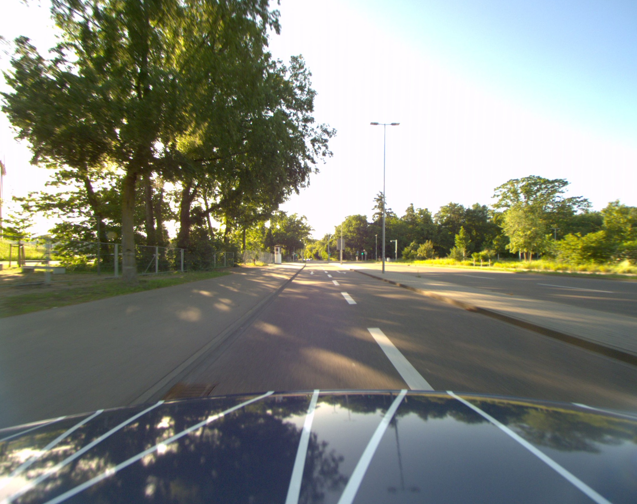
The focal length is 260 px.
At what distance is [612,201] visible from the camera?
72.9 feet

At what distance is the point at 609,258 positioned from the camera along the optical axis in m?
20.3

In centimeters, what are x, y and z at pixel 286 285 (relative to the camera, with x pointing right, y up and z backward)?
(-198, -209, -1586)

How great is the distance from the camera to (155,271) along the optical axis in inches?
805

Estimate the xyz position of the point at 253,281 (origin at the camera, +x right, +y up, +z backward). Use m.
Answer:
(-4.16, -1.91, -16.20)

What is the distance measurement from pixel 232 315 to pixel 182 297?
3.85 meters

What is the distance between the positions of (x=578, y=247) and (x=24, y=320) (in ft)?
105

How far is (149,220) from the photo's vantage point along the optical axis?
70.4 ft

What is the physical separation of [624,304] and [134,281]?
56.1ft

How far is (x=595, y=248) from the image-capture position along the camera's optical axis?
21.5 metres

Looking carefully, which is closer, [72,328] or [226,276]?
[72,328]

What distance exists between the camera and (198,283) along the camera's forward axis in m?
14.4

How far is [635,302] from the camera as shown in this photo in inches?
304

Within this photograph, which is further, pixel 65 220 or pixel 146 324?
pixel 65 220

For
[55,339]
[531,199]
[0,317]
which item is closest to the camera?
[55,339]

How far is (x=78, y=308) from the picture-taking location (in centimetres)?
733

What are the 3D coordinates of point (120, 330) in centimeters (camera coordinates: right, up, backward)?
(-432, -170, -553)

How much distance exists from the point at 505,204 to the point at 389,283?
271 feet

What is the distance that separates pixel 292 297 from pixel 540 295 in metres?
9.46

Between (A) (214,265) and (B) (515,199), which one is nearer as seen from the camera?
(A) (214,265)

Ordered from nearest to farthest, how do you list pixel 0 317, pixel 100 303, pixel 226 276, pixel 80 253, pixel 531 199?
pixel 0 317 → pixel 100 303 → pixel 226 276 → pixel 80 253 → pixel 531 199

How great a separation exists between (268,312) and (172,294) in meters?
5.07

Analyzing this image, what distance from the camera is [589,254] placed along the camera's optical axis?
21240 millimetres
